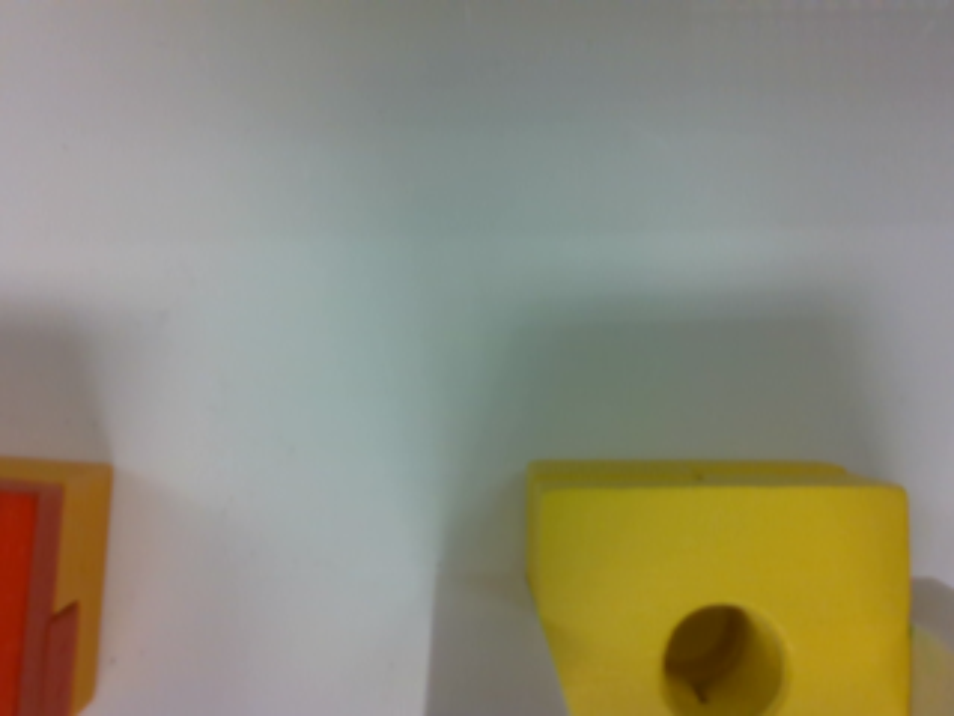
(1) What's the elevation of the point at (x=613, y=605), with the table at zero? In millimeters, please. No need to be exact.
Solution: 32 millimetres
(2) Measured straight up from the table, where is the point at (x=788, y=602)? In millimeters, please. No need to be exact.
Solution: 33 millimetres
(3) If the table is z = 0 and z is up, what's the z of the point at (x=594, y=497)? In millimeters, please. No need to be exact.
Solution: 32 millimetres
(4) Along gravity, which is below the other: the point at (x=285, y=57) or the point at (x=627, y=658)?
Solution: The point at (x=285, y=57)
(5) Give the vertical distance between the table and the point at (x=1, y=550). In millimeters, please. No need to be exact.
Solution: 29 millimetres
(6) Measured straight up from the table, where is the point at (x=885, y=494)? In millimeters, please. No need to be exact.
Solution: 34 millimetres
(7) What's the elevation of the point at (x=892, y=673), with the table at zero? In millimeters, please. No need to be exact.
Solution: 33 millimetres
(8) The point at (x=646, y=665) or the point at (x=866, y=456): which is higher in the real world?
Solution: The point at (x=646, y=665)
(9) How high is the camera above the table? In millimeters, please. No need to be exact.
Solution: 156 millimetres
